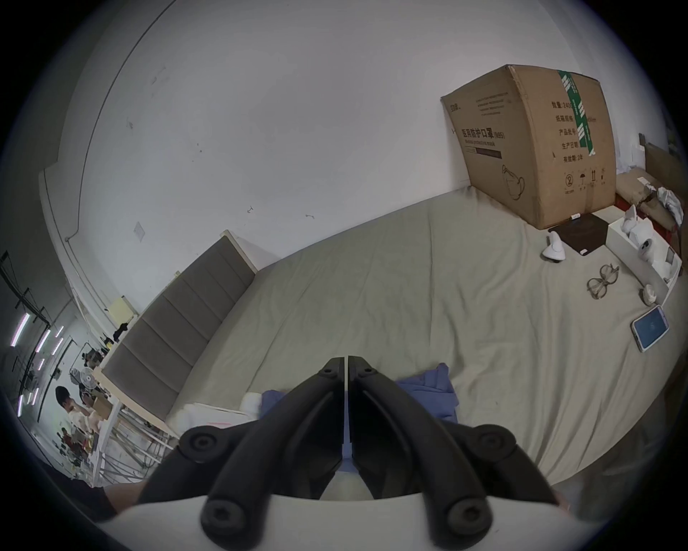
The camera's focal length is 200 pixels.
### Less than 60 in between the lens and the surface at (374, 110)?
yes

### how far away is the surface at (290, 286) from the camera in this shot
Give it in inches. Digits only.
35.6

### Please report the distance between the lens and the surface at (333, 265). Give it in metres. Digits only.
0.861

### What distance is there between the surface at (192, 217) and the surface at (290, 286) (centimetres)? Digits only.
106.7

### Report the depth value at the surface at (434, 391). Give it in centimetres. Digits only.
28.3

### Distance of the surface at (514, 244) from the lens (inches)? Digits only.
17.6

